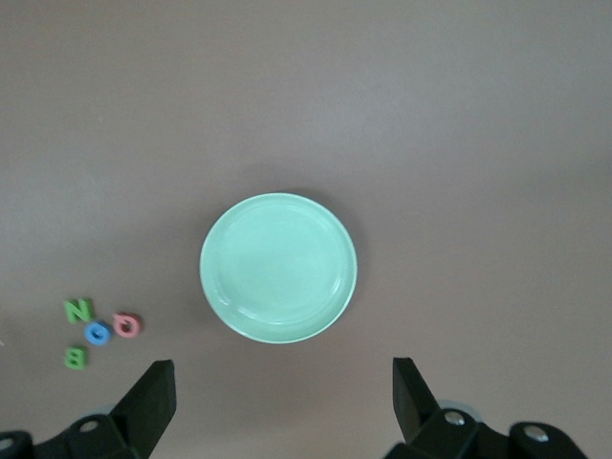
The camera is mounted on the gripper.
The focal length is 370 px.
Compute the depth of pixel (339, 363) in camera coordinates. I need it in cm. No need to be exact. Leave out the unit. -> 52
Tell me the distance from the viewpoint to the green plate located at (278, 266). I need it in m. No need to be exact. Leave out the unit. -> 0.49
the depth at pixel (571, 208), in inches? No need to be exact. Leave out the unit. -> 19
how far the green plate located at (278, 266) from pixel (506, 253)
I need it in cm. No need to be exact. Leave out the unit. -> 30
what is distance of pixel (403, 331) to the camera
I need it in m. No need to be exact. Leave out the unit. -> 0.51
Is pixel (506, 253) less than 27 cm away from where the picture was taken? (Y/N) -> N
